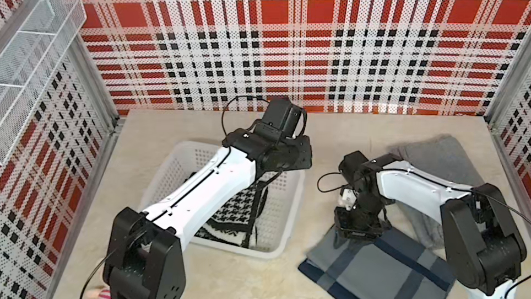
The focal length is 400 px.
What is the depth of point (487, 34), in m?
1.07
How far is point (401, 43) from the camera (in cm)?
110.0
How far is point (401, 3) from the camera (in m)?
1.00
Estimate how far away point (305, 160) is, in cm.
79.7
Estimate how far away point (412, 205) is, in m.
0.67
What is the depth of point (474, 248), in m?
0.55
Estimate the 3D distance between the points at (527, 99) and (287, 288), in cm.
82.8
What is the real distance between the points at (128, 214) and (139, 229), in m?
0.03
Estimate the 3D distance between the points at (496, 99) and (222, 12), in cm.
84.7
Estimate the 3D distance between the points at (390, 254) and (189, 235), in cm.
56.4
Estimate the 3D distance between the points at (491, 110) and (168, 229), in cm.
110.0
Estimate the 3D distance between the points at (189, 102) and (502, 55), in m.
0.92
